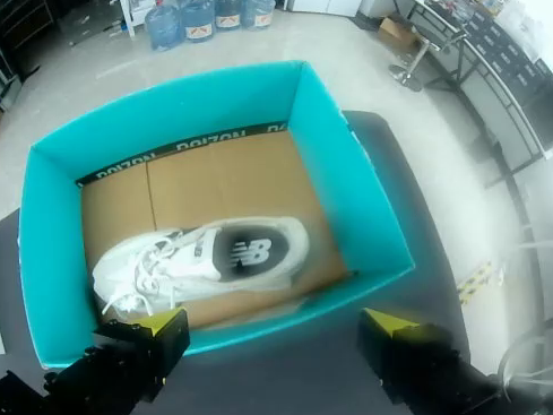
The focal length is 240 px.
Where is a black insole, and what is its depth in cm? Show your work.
Pixel: (247, 251)
Edge pixels: (213, 256), (288, 244)
Span in the image = √((288 - 213)² + (256 - 244)²) = 76 px
True span ≈ 7.3 cm
Depth = focal length × true span / span in the image = 240 × 7.3 / 76 = 23.1 cm
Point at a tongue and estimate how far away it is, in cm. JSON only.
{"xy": [191, 261], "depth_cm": 21.6}
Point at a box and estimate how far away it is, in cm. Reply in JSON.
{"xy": [395, 35], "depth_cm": 169.5}
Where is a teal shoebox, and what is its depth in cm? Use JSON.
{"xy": [195, 106], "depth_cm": 28.3}
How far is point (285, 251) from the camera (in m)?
0.235
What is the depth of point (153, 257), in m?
0.242
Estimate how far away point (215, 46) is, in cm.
151.6
